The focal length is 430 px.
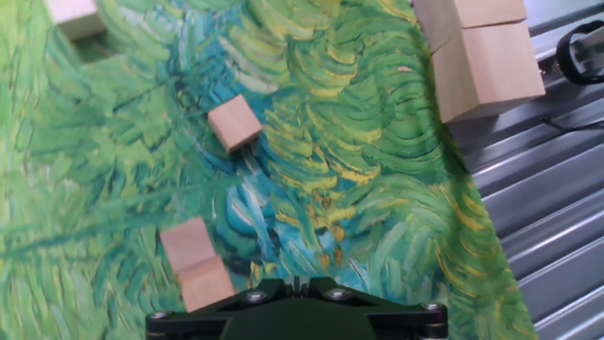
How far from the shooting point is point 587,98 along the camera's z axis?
41.5 centimetres

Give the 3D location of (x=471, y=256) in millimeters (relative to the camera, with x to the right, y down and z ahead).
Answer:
(143, 78, 367)

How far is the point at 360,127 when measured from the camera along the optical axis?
36.3 centimetres

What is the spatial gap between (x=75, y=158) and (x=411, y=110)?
272 millimetres

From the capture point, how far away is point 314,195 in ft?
1.143

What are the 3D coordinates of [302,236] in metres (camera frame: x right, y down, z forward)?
(-0.002, 0.057, 0.341)

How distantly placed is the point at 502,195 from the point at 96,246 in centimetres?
33.8

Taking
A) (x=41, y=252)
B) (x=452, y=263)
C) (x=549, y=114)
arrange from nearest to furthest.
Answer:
(x=41, y=252)
(x=452, y=263)
(x=549, y=114)

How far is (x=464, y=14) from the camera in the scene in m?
0.333

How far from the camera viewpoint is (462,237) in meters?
0.368

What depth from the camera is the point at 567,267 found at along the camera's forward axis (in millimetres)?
386

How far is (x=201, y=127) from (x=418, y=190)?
0.188 m

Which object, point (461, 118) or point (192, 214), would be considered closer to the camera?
point (192, 214)

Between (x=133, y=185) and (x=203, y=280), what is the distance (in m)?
0.092

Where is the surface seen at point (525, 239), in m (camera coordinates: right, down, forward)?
(0.196, 0.065, 0.382)

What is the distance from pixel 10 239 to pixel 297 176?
21.2 centimetres

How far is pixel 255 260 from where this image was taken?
0.333 m

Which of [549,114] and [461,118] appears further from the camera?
[549,114]

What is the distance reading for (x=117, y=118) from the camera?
0.327 metres

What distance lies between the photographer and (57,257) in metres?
0.307

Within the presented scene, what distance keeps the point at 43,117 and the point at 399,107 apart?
282 mm

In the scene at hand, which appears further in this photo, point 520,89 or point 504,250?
point 504,250

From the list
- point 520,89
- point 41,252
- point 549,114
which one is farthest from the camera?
point 549,114
